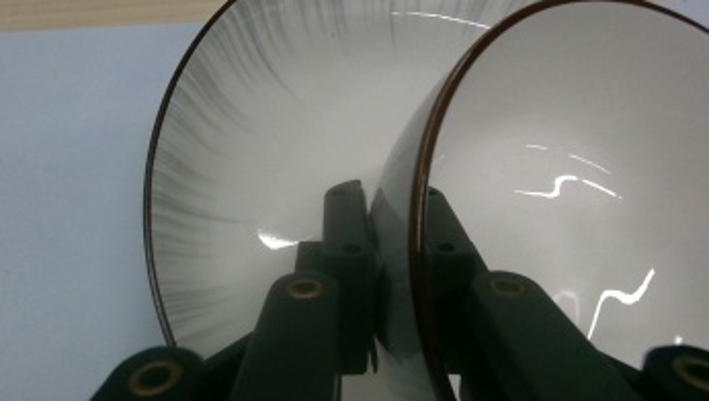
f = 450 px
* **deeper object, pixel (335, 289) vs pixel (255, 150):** pixel (255, 150)
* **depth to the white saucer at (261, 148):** 130 mm
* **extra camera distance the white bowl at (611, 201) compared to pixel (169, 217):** 24 mm
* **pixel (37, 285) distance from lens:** 110 mm
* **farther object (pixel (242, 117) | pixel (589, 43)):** pixel (242, 117)
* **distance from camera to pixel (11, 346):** 105 mm
